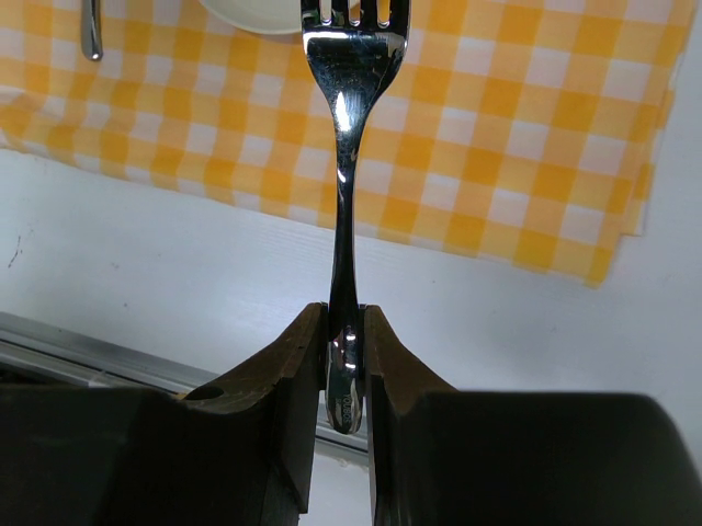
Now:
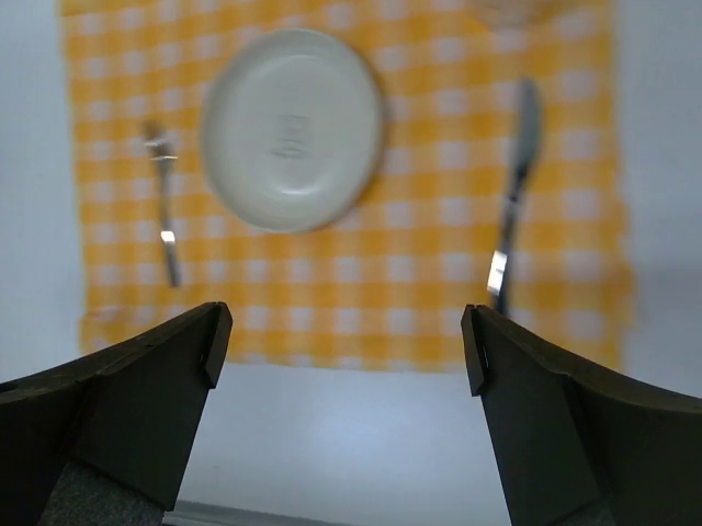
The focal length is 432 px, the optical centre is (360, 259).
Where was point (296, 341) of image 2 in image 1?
[243, 176]
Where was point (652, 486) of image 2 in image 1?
on the gripper
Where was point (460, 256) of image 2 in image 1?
[464, 112]
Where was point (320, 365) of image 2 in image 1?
[267, 210]
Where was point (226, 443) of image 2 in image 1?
[140, 281]
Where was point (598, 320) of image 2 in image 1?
[601, 220]
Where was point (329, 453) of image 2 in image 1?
[258, 312]
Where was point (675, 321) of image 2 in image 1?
[681, 239]
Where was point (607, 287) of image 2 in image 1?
[623, 185]
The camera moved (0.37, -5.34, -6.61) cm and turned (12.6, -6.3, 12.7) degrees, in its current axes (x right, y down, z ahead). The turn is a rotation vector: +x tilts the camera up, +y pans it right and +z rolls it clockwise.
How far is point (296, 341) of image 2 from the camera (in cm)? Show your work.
In image 1: (243, 176)
Lens distortion: small
With the camera's turn undone = (243, 176) rotated by (-12.6, 6.3, -12.7) degrees = (289, 294)
Shift in y = 294 - 341 = -47 px
Pixels from centre = 294 - 259 = 35 px
Depth = (focal length * move down - pixels from centre * move ahead) / shift = (432 * (-5.34) - 35 * (-6.61)) / (-47) = (-2306.88 - (-231.35)) / (-47) = -2075.53 / (-47) = 44.2 cm
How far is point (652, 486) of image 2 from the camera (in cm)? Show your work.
In image 1: it moves with the camera, so can't triangulate
Depth ≈ 5.9 cm
